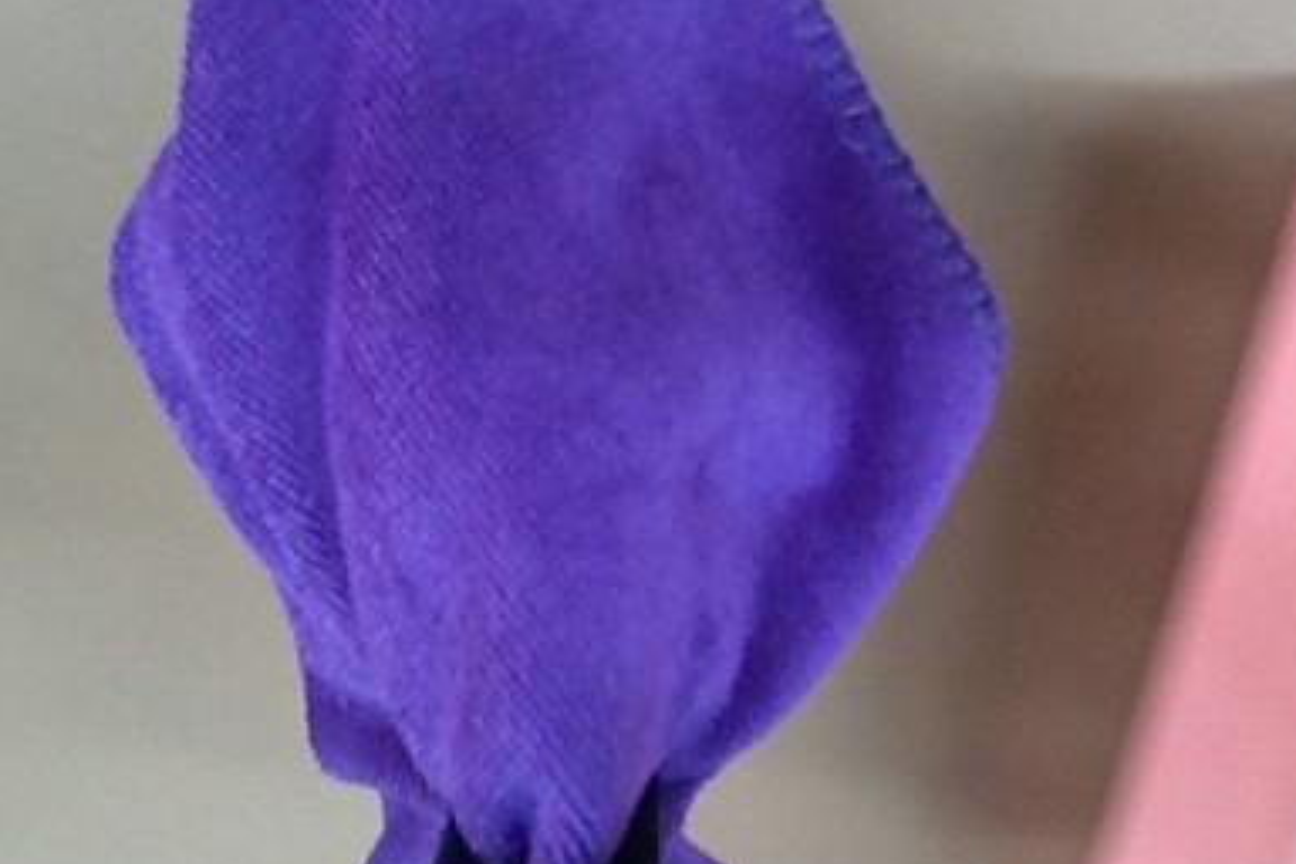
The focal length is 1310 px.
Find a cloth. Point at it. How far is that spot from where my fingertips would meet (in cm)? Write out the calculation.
Where the fingertips would meet: pixel (566, 852), depth ≈ 16.4 cm
Cloth: pixel (565, 329), depth ≈ 16.1 cm
Forward = object depth - fingertip depth = 16.1 - 16.4 = -0.3 cm
Right of the fingertips ≈ 0.0 cm
Down from the fingertips ≈ -6.6 cm
Total distance = sqrt(forward^2 + right^2 + down^2) = sqrt((-0.3)^2 + 0.0^2 + (-6.6)^2) = 6.6 cm
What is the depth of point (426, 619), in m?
0.156
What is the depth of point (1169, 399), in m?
0.325
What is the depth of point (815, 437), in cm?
17.3
